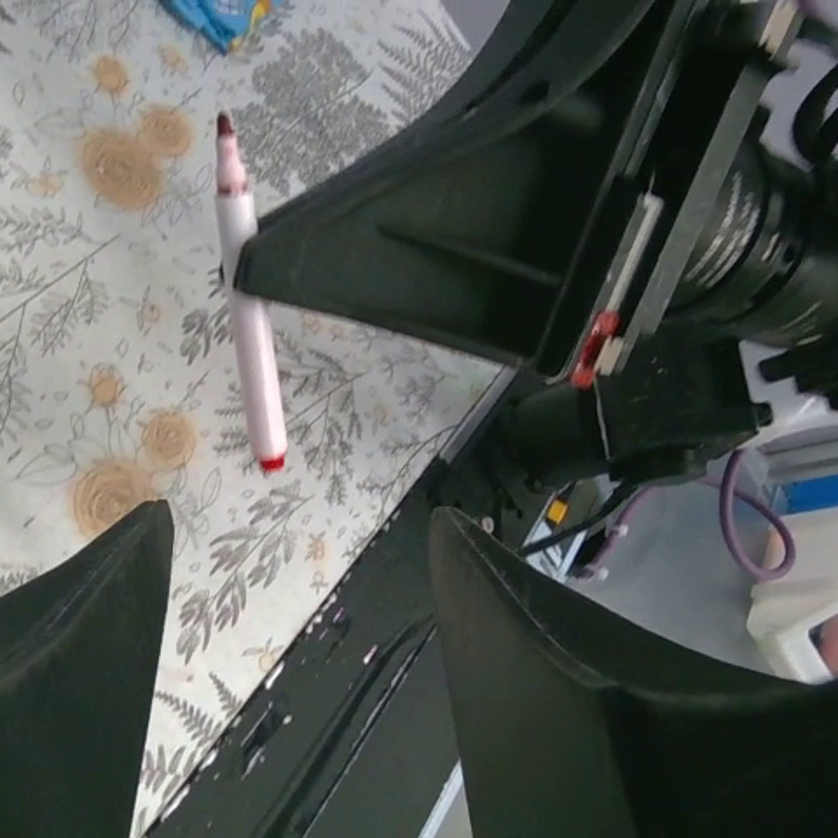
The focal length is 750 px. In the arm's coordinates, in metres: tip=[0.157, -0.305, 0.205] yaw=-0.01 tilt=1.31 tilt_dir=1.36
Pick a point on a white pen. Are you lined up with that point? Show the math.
White pen: pixel (233, 184)
Where the gripper would land if it went straight down: (16, 618)
Error right in the image ~ -0.020 m (as if seen from straight overhead; perspective puts the point's pixel right of the landing spot)
Error up in the image ~ 0.073 m
Image right, in the arm's axes = (cos(yaw), sin(yaw)) = (cos(-0.01), sin(-0.01)) = (1.000, -0.010)
Image up, in the arm's axes = (-sin(yaw), cos(yaw)) = (0.010, 1.000)
Move = error right * image right + error up * image up = -0.020 * (1.000, -0.010) + 0.073 * (0.010, 1.000) = (-0.019, 0.073) m
New position = tip + move = (0.157, -0.305) + (-0.019, 0.073) = (0.138, -0.232) m
Distance to move = sqrt((-0.019)**2 + 0.073**2) = 0.075 m
Lined up (within 0.02 m)? 0.075 >= 0.02, so no
